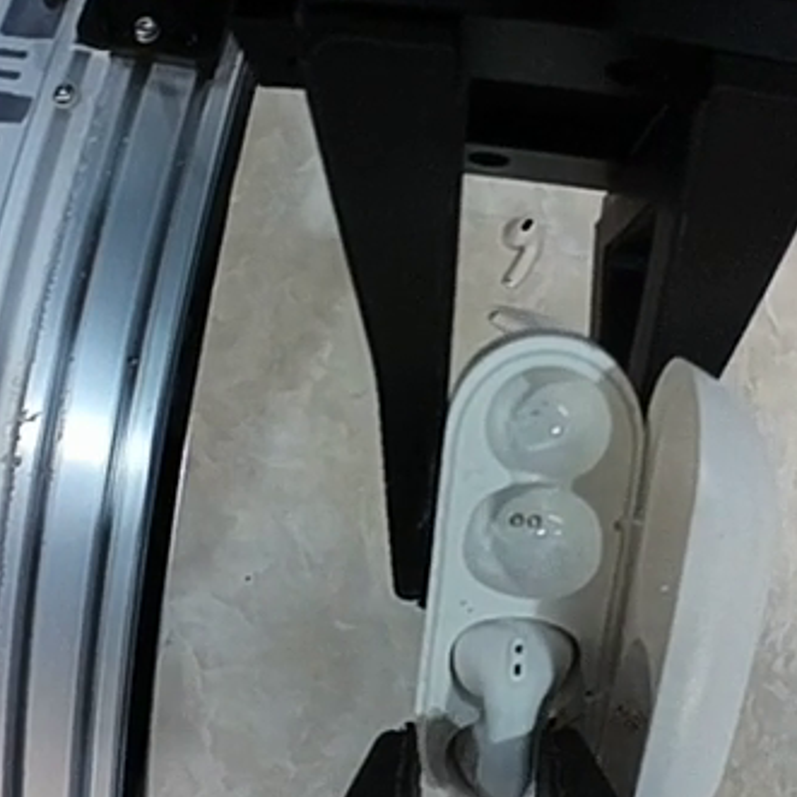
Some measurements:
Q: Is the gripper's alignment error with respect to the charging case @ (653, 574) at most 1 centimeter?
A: nope
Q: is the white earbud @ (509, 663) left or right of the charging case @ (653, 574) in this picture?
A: left
